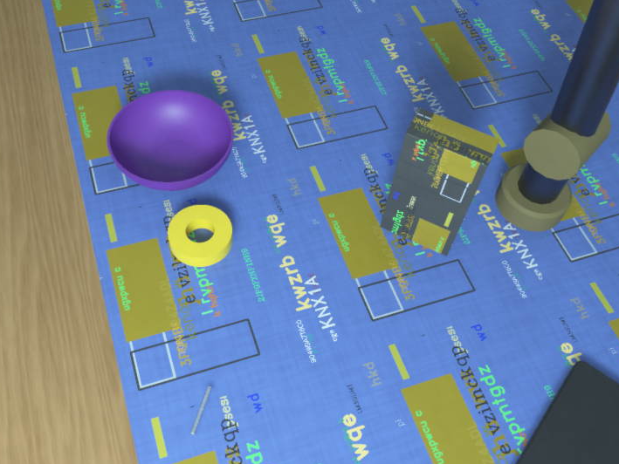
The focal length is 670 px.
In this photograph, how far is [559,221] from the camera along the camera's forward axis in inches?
31.08

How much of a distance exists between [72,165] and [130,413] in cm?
104.2

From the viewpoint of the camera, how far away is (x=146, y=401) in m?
0.652

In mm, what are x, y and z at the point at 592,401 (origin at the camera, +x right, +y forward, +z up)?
(282, 669, -169)

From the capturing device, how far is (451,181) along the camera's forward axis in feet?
2.194

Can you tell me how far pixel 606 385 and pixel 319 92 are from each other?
0.497 meters

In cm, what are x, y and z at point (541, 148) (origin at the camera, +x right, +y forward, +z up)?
(24.2, 70.1, 8.7)

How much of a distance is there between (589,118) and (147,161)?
493 millimetres

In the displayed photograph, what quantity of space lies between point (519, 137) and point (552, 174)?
17.5 cm

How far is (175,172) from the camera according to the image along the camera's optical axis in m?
0.803

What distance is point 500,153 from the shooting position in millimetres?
858

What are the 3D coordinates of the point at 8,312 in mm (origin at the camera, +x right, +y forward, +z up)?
(-603, 1344, -162)

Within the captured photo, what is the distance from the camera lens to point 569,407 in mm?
664

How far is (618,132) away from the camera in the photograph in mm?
893

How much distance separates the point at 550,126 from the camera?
0.683m

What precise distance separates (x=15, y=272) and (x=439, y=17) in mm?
983

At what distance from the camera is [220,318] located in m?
0.705
